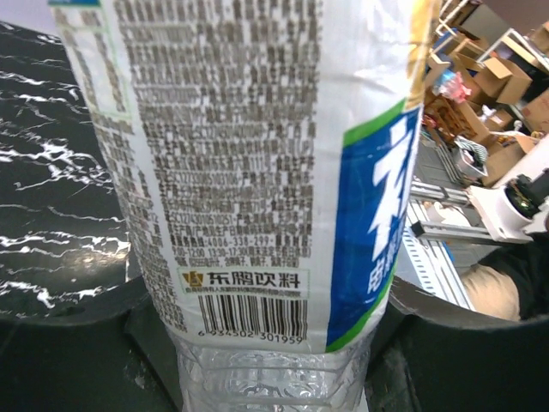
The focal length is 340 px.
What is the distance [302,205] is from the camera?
2.40 inches

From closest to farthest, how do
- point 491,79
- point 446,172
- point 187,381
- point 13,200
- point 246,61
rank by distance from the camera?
point 246,61 → point 187,381 → point 13,200 → point 446,172 → point 491,79

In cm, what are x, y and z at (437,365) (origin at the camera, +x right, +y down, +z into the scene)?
(3.1, 3.0, 6.3)

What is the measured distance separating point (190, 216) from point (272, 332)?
0.113 feet

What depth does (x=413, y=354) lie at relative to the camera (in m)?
0.071

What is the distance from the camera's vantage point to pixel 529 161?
7.886 feet

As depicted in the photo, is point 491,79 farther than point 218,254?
Yes

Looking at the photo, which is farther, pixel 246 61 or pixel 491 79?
pixel 491 79

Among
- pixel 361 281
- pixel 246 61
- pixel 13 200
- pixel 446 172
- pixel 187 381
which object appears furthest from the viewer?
pixel 446 172

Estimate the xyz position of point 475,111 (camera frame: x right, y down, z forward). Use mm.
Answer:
(2049, -1004, 3395)

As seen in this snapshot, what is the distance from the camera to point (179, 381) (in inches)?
3.71

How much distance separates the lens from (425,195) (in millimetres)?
779

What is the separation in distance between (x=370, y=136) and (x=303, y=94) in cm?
1.3

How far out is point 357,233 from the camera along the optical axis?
0.064m

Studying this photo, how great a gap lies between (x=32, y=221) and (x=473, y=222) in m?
0.912

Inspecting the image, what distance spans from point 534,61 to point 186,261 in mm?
4014

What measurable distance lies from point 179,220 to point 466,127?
376.4cm

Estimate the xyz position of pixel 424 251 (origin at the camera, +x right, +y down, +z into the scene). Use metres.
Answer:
(0.302, 0.085, 0.679)

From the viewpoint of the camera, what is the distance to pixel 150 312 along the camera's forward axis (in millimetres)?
81

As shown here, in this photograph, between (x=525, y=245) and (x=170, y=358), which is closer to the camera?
(x=170, y=358)

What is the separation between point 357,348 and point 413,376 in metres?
0.015

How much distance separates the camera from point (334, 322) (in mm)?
75

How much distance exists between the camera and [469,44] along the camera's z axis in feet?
13.017
